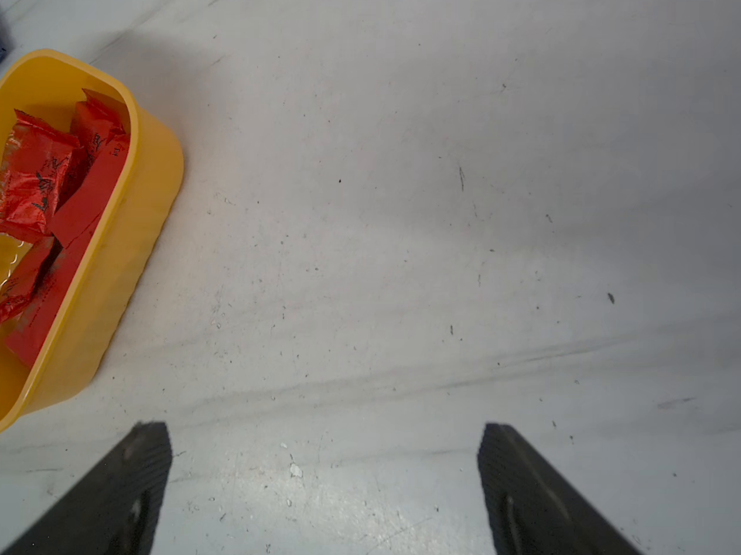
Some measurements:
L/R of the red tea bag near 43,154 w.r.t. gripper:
left
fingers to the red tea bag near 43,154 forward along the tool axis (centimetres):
22.5
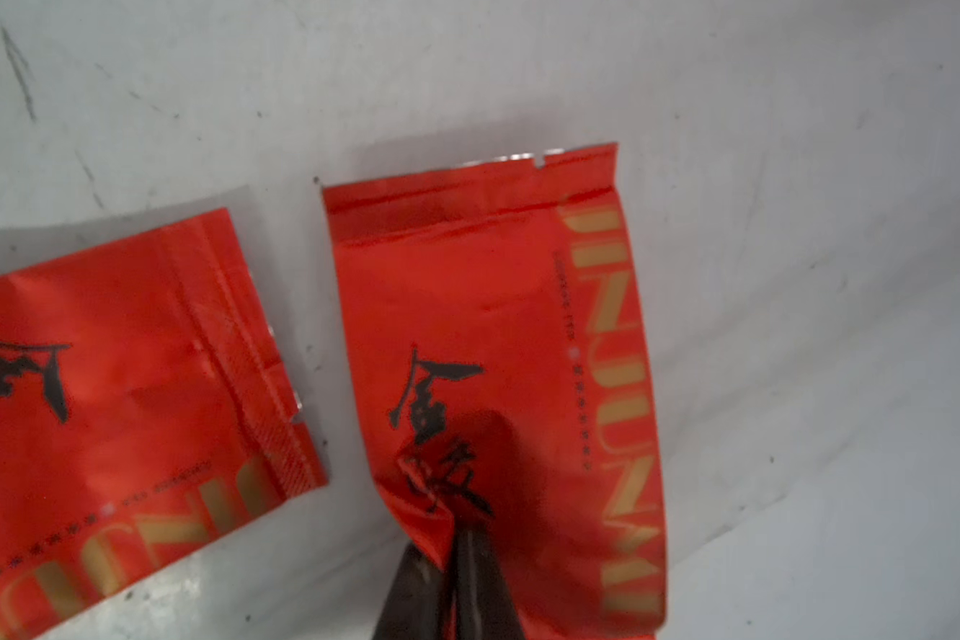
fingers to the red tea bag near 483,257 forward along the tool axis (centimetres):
2.0
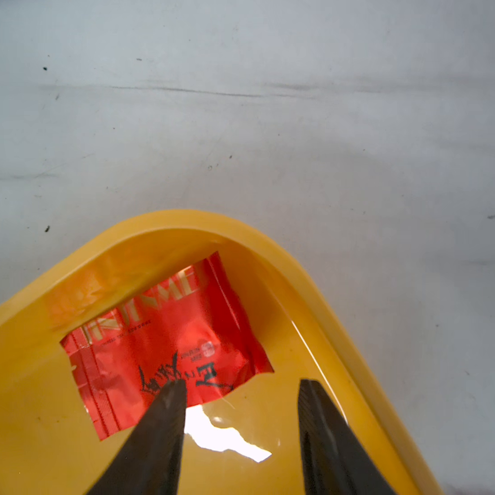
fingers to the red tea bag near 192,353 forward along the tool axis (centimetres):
3.1
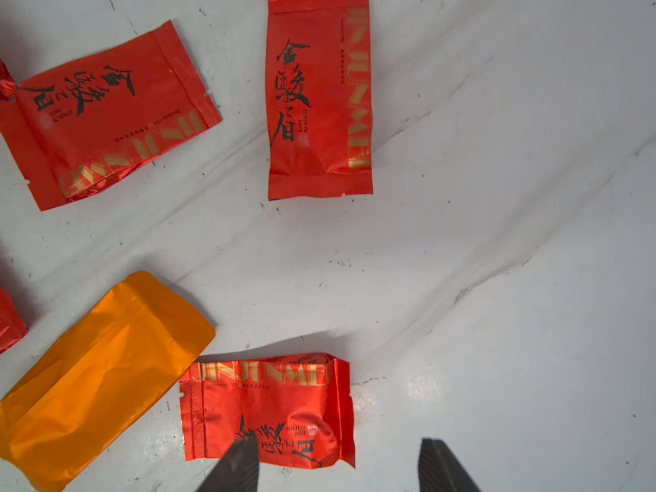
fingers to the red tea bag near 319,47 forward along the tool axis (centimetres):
14.1
